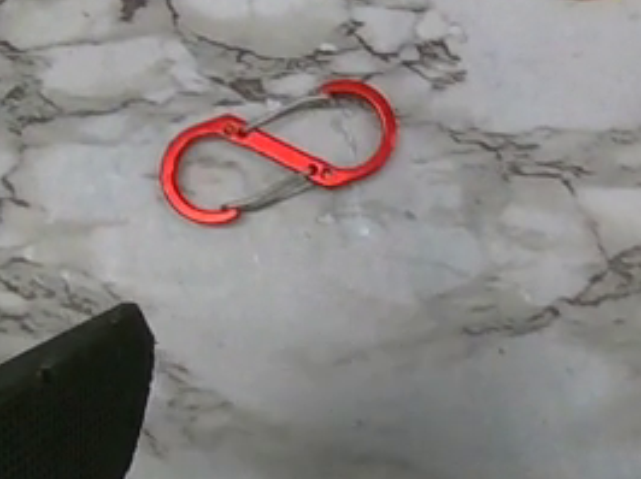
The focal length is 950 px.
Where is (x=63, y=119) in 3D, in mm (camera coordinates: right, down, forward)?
(-55, -26, 213)

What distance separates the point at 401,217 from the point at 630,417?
0.219 feet

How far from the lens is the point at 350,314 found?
0.207m

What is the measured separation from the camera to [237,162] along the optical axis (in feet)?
0.691

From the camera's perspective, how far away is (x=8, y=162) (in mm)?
214

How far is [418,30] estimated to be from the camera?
0.688ft

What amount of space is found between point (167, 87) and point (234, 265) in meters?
0.042

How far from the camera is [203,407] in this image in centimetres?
20.8

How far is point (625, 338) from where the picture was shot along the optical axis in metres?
0.203

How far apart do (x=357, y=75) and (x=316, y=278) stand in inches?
1.79

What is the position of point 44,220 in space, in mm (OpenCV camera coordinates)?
(-58, -4, 212)

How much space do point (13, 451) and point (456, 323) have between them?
0.116 meters

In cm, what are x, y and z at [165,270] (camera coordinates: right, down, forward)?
(-3.3, 0.7, 21.0)

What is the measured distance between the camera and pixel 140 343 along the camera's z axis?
150 mm

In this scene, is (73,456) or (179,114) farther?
(179,114)

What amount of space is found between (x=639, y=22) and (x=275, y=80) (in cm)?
8.3

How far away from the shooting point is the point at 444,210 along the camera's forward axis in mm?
207

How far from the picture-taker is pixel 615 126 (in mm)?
206

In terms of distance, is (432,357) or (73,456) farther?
(432,357)

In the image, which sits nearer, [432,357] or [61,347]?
[61,347]

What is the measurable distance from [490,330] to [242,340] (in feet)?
0.176
